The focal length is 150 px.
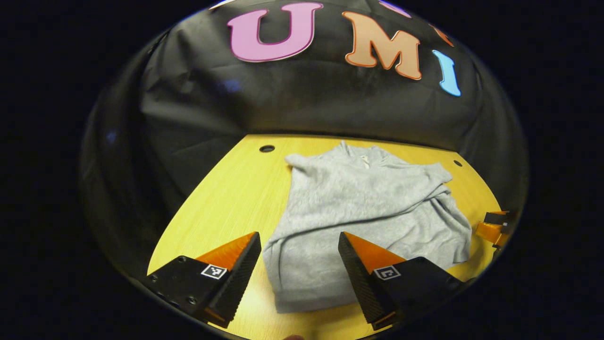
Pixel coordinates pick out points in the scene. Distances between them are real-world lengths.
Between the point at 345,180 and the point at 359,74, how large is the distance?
16.31 inches

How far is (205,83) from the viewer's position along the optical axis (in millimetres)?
370

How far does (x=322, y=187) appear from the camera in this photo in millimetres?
238

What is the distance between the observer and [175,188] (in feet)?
1.796

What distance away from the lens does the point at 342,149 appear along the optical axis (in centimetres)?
43.2

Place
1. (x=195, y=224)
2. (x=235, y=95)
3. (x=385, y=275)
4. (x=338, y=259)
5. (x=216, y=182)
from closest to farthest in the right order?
(x=385, y=275)
(x=338, y=259)
(x=195, y=224)
(x=216, y=182)
(x=235, y=95)

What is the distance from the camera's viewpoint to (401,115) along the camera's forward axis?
0.440 m

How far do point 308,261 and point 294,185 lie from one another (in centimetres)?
15.7

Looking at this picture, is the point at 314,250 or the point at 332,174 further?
the point at 332,174

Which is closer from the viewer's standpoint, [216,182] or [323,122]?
[216,182]

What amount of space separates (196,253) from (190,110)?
1.786 feet

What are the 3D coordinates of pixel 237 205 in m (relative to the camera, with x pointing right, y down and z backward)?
(-0.134, 0.080, -0.287)

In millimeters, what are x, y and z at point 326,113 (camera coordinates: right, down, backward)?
(85, -233, -486)

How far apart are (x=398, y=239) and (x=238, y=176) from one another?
39.2cm

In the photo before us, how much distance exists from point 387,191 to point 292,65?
0.469 m

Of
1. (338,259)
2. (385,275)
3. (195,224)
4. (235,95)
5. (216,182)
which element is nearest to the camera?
(385,275)

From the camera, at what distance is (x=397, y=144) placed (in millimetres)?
518

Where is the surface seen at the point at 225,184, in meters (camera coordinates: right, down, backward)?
(-0.191, 0.036, -0.344)

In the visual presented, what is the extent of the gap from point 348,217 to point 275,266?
13.8cm

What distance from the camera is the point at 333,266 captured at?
0.174 meters

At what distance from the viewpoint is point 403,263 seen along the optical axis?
6.1cm

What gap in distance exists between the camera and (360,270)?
0.237 ft

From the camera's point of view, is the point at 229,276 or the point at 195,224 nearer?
the point at 229,276
